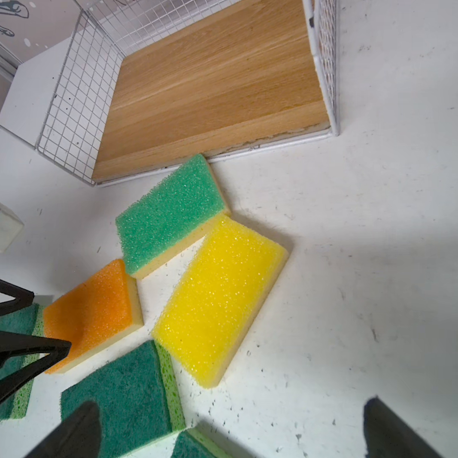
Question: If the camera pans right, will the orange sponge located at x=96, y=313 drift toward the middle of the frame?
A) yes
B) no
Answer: B

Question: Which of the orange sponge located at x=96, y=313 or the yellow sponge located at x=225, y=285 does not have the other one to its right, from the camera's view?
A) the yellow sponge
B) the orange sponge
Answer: A

